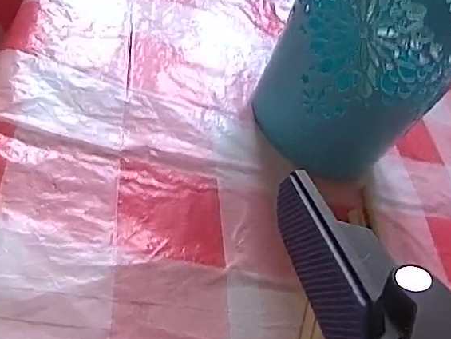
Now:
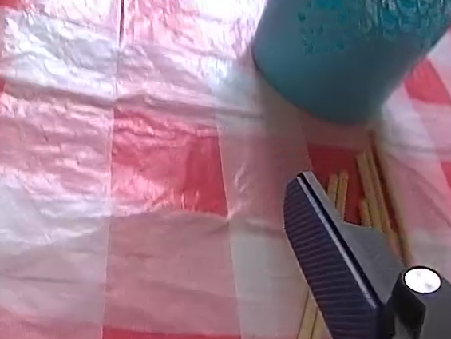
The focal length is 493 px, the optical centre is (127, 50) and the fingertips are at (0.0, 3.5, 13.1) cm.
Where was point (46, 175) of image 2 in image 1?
[55, 223]
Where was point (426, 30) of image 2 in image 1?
[423, 97]
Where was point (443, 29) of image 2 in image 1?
[439, 95]
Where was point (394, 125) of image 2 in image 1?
[385, 182]
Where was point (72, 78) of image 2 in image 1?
[80, 127]
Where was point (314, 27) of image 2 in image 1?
[315, 89]
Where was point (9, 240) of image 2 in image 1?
[20, 286]
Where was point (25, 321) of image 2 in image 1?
out of view
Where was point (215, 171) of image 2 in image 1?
[215, 224]
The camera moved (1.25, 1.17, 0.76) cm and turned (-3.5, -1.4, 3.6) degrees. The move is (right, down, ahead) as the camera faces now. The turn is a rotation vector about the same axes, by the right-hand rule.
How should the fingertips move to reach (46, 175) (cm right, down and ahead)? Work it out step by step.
Same point in image 1: (55, 223)
Lens distortion: large, but it mostly cancels out here
Corrected for the turn = (55, 223) rotated by (3.5, 1.4, -3.6) degrees = (78, 193)
Disparity in x = 78 - 46 = 32 px
Pixels from centre = 78 - 127 = -49 px
Depth = (focal length · move right - pixels from centre · move ahead) / disparity = (493 · 1.25 - (-49) · 0.76) / 32 = (616.25 - (-37.24)) / 32 = 653.49 / 32 = 20.4 cm
Right of the camera ≈ -3.5 cm
Down from the camera ≈ 5.4 cm
Offset = (right, down, depth) - fingertips = (-3.5, 5.4, 20.4) - (0.0, 3.5, 13.1) = (-3.5, 1.9, 7.3) cm
Between the fingers? no
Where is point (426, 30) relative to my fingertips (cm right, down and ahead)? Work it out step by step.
Same point in image 1: (423, 97)
Lens distortion: too large to triangulate
Depth by eye ≈ 22.7 cm
Right of the camera ≈ 15.9 cm
Down from the camera ≈ -1.0 cm
Offset = (right, down, depth) - fingertips = (15.9, -1.0, 22.7) - (0.0, 3.5, 13.1) = (15.9, -4.5, 9.6) cm
Between the fingers? no
